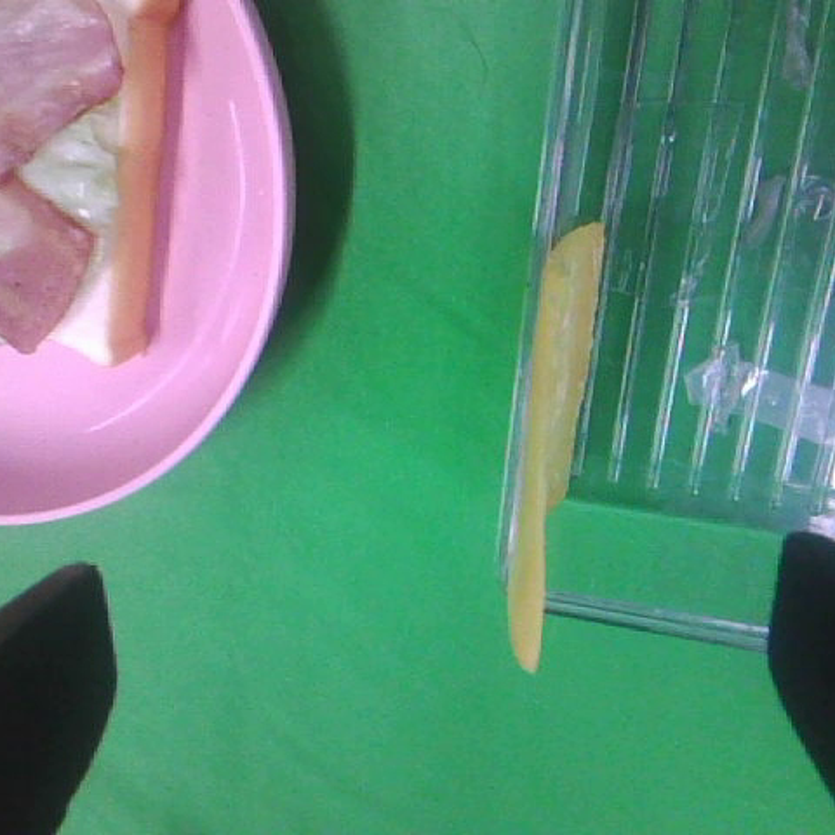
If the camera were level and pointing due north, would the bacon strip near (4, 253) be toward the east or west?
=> west
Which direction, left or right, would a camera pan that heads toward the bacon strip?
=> left
